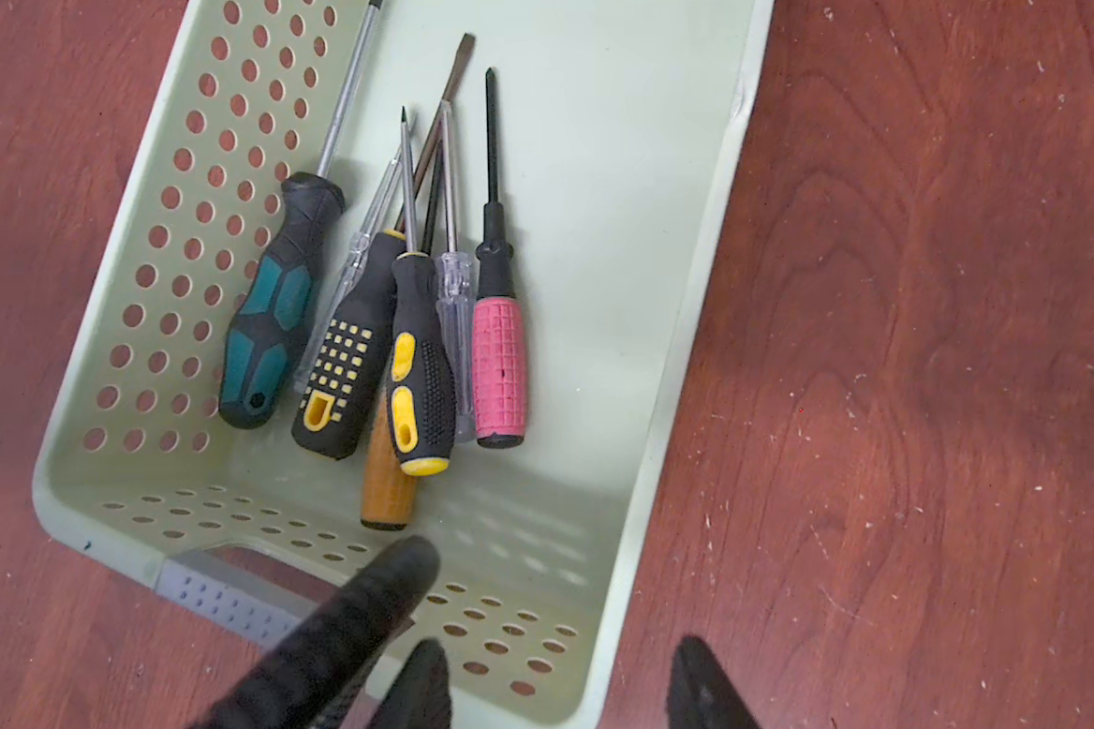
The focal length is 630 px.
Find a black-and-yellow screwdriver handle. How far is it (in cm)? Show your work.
Location: (421, 388)
Endpoints: (421, 254), (421, 475)
Apparent span = 475 - 254 = 221 px
Physical span ≈ 8.4 cm
Depth = focal length · physical span / apparent span = 630 · 8.4 / 221 = 23.9 cm
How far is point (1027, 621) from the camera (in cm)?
21.0
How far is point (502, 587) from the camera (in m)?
0.247
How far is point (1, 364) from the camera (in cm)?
34.5
